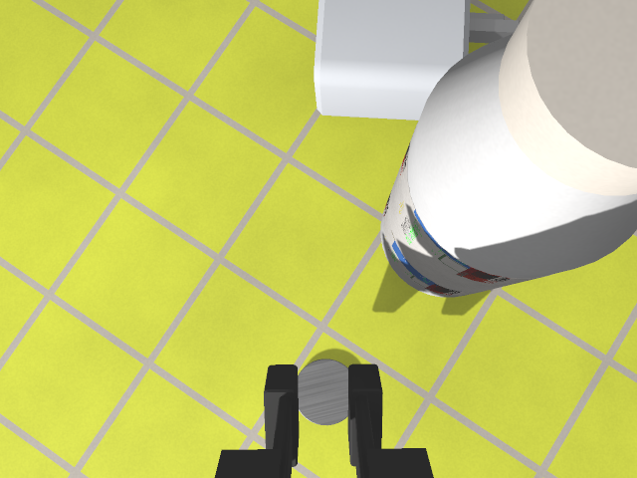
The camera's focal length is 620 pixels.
(1) Of the point at x=215, y=255 and the bottle seen at x=487, y=182, which lies nearer to the camera?
Solution: bottle seen at x=487, y=182
(2) How far does the plug seen at x=392, y=53 lie from the point of view of this shot (centimeters)?
Solution: 18.4
(3) Is the coin seen at x=323, y=391 less than 41cm out from the lens?
Solution: Yes
(4) Judging from the image, how far is the point at x=303, y=274 from the bottle seen at x=487, y=182 (centimeters)?
Solution: 12.2
(5) dist the coin seen at x=323, y=391 to the plug seen at x=392, y=53 (centimeters)?
Solution: 10.9
(6) What's nearer the camera in this picture, the point at x=28, y=223 or the point at x=592, y=102?
Solution: point at x=592, y=102
(7) Report the depth value at the point at x=129, y=91. (in centimeters)
Solution: 22.4
(8) Give me the range from the camera to the point at x=303, y=274. (in centimeters)
Solution: 21.3
